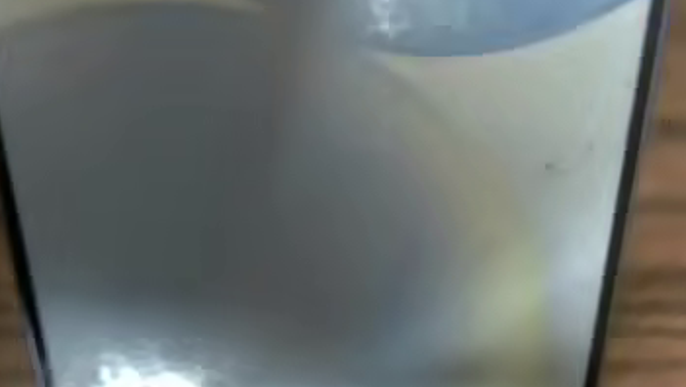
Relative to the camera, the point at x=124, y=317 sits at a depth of 8 cm.
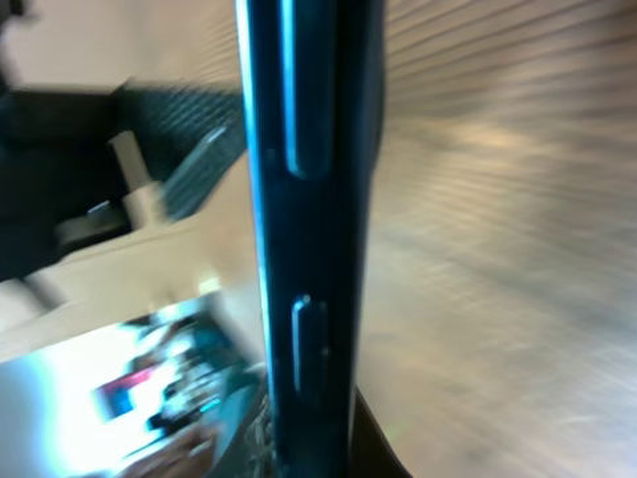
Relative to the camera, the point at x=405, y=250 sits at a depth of 28 cm.
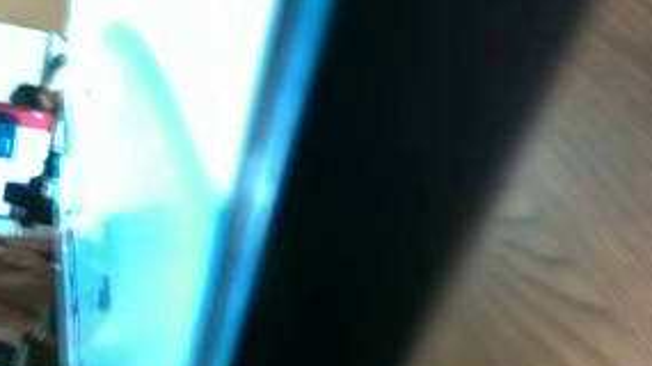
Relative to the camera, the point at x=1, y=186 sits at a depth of 246 cm.
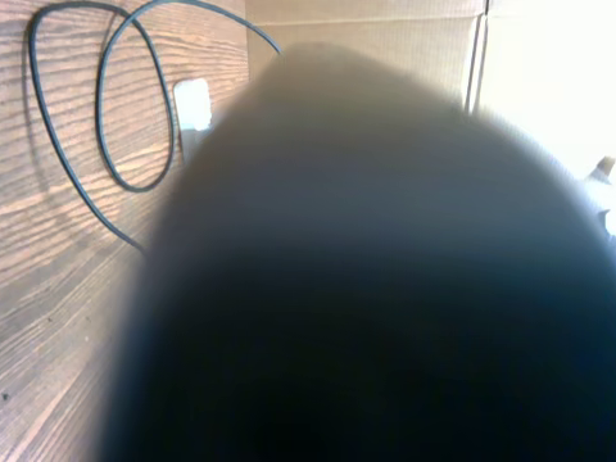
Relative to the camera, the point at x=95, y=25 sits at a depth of 35 cm.
